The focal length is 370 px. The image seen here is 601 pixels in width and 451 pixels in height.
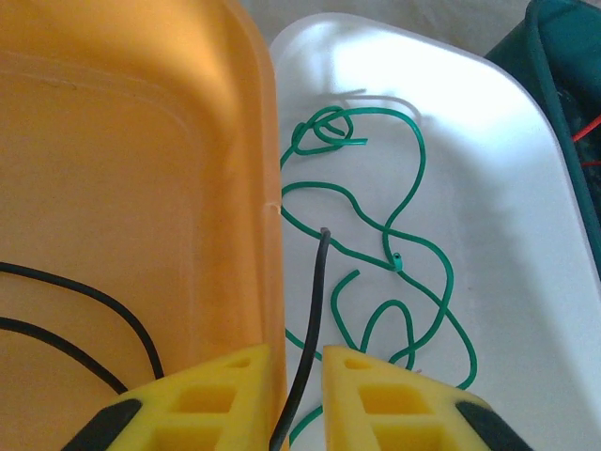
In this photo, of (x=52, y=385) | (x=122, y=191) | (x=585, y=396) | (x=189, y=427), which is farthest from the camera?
(x=585, y=396)

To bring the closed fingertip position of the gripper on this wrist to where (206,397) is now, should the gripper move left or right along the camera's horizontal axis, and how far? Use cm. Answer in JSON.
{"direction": "left", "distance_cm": 1.8}

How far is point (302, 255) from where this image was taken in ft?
0.61

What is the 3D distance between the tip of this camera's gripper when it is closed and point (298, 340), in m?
0.08

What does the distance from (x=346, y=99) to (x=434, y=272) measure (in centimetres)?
11.3

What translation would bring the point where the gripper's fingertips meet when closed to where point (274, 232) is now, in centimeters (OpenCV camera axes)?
(-0.7, -3.3, 1.8)

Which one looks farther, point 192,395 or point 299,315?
point 299,315

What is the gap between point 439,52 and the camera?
7.39 inches

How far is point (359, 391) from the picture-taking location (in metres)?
0.07

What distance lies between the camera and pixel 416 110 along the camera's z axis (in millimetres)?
221

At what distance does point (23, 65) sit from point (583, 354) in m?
0.28

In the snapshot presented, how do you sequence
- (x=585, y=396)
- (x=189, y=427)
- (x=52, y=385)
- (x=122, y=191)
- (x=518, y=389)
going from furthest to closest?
(x=518, y=389) → (x=585, y=396) → (x=122, y=191) → (x=52, y=385) → (x=189, y=427)

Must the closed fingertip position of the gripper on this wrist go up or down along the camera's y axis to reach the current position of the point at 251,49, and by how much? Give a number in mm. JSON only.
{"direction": "up", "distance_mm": 96}

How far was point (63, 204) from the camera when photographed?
0.481ft

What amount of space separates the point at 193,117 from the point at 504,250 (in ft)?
0.59

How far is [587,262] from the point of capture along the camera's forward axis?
0.579 feet

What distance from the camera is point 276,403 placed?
0.09 meters

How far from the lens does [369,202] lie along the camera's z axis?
20.9 centimetres

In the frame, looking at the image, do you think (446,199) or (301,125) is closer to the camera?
(301,125)

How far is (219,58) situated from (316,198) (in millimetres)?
85

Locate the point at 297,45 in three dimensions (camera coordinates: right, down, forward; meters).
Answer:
(0.001, -0.082, 0.166)

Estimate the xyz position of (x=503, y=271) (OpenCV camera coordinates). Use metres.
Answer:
(0.117, 0.024, 0.205)

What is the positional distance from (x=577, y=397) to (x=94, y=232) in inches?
9.26

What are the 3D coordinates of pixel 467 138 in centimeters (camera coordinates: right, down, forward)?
(10.7, -5.6, 22.8)

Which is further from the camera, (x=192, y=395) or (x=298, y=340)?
(x=298, y=340)

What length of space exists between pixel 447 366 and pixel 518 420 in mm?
48

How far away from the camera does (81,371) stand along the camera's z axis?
0.14 meters
